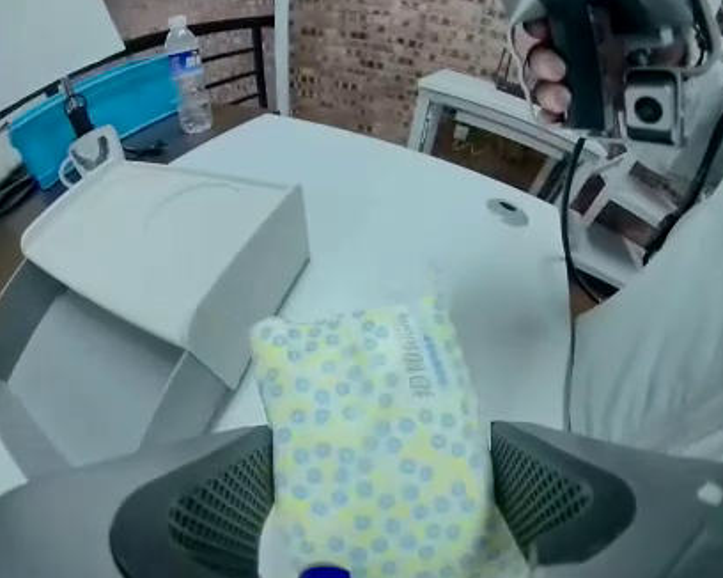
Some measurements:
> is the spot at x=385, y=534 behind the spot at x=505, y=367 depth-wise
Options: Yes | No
No
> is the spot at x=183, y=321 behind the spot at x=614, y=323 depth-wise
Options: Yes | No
No
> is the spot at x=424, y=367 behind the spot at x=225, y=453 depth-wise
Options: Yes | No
Yes
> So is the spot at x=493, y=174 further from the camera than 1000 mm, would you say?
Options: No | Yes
Yes
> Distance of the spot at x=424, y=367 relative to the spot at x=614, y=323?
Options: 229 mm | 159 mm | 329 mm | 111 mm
229 mm
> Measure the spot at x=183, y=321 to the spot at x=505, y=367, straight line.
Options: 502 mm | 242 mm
242 mm
